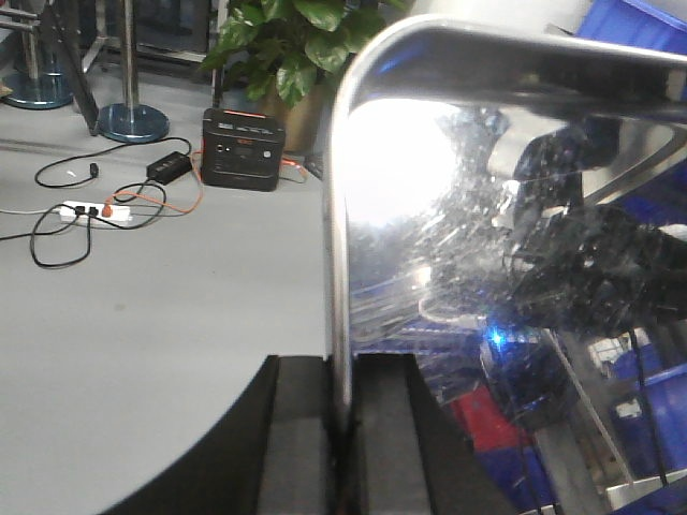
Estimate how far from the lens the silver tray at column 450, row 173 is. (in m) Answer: 0.177 meters from the camera.
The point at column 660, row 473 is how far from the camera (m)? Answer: It's about 0.217 meters away.
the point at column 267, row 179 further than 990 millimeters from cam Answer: yes
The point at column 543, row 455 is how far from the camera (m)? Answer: 0.221 meters from the camera.
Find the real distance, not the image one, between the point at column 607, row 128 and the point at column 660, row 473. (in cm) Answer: approx 14.2 centimeters
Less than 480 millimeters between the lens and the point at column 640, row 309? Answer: yes
